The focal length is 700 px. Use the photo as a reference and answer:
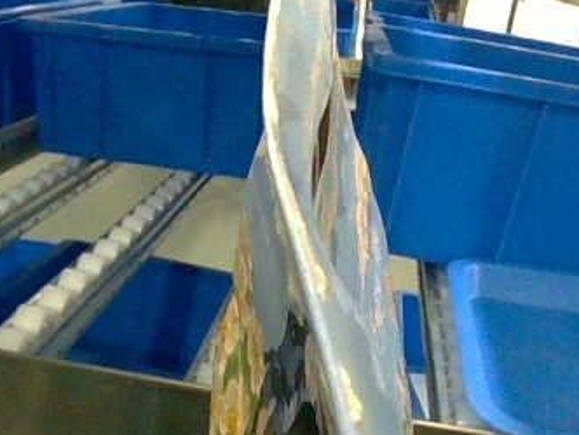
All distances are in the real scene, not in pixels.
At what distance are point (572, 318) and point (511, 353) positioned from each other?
0.310 feet

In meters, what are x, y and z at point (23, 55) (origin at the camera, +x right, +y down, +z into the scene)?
(-0.336, -0.203, 0.886)

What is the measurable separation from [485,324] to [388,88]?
198mm

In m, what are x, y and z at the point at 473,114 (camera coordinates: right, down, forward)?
(0.140, -0.078, 0.549)

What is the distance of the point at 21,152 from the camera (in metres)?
0.860

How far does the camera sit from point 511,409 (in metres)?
0.444

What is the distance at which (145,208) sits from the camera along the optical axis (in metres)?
0.742

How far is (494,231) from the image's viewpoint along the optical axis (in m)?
0.584

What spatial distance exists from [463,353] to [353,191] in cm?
37.8

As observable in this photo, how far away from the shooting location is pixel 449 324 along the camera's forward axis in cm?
52.9

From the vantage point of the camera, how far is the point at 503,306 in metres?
0.572

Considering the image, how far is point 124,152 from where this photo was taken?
2.806 feet

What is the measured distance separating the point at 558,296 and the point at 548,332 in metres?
0.053

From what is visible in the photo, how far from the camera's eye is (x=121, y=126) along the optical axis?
2.766ft

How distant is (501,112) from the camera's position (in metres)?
0.547

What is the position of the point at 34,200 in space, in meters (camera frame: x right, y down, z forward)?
(-0.280, -0.018, 0.758)
